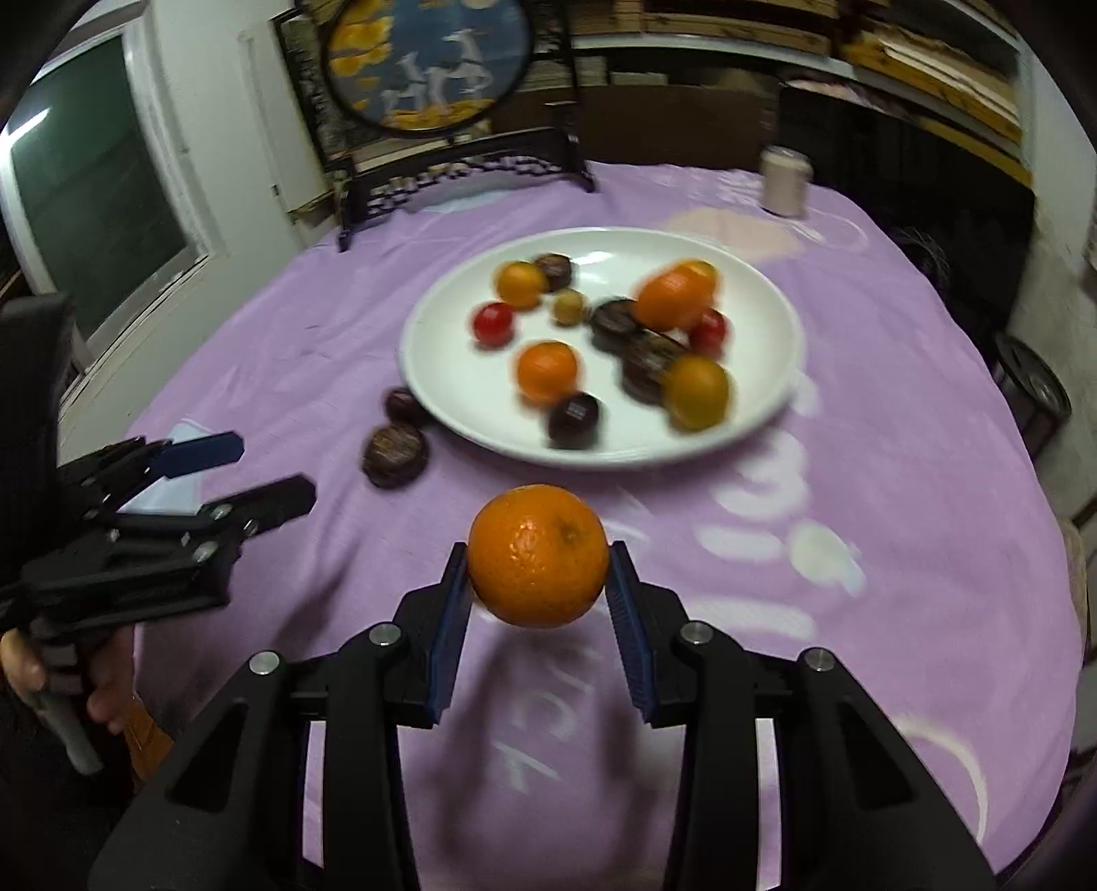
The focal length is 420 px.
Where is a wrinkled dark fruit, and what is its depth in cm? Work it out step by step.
Pixel: (573, 419)
Endpoints: (547, 420), (598, 420)
Span in pixels = 598 - 547 = 51 px
Actual span ≈ 2.5 cm
Distance from the camera = focal length · actual span / span in pixels = 420 · 2.5 / 51 = 20.6 cm
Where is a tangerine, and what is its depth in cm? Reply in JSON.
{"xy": [539, 552], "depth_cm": 10.0}
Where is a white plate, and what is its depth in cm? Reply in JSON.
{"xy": [466, 384], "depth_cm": 25.7}
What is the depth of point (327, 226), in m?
1.327
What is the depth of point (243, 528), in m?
0.120
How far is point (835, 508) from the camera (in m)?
0.172
